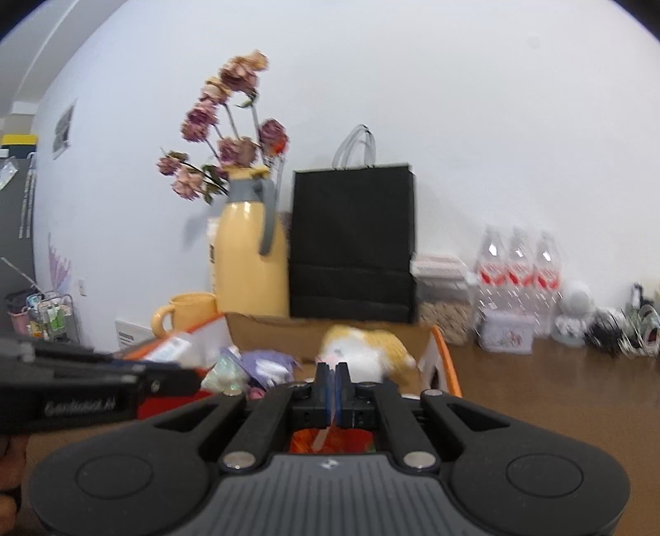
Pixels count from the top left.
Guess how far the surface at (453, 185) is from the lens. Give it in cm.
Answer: 58.7
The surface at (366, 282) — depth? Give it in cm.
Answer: 58.1
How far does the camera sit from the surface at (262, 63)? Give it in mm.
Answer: 408
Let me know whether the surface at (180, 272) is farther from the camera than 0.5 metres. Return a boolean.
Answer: True
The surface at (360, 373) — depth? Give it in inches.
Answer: 10.5
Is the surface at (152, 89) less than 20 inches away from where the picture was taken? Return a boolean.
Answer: False
